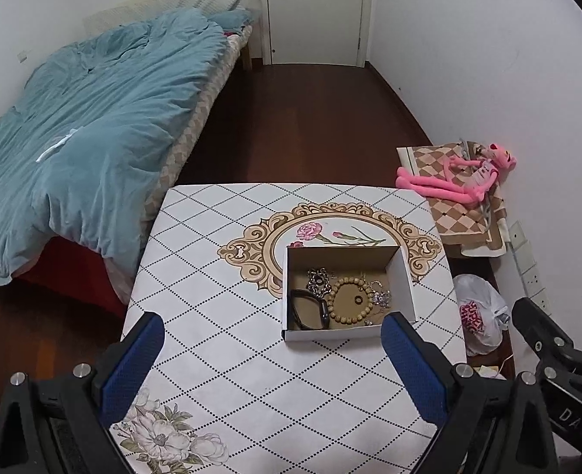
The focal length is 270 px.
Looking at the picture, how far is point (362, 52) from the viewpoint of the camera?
192.5 centimetres

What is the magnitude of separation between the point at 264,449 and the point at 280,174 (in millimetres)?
1092

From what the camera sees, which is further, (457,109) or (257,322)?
(457,109)

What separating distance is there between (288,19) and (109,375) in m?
2.45

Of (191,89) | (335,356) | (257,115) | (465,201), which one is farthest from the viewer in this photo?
(257,115)

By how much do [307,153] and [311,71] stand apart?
3.939ft

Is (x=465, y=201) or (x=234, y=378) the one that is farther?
(x=465, y=201)

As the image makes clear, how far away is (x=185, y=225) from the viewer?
1.576 ft

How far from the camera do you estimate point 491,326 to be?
0.62m

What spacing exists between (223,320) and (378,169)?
112.2 cm

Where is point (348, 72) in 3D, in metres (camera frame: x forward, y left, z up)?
(2.005, -0.531, 1.451)

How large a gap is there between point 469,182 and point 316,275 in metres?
0.77

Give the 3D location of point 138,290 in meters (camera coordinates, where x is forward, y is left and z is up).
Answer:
(0.399, 0.261, -0.092)

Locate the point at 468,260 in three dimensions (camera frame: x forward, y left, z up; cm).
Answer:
(89.9, -71.6, -9.3)

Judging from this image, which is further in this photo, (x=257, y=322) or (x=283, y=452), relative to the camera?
(x=257, y=322)

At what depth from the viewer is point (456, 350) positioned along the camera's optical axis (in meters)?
0.35

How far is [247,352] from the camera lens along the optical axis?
35.5cm

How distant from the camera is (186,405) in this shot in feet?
0.99

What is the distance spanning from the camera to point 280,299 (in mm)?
404

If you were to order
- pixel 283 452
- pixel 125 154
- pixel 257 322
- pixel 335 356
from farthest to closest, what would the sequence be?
pixel 125 154 → pixel 257 322 → pixel 335 356 → pixel 283 452

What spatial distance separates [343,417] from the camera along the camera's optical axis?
0.30 m

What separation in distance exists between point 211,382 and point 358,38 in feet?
8.36

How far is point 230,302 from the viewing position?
1.308 feet
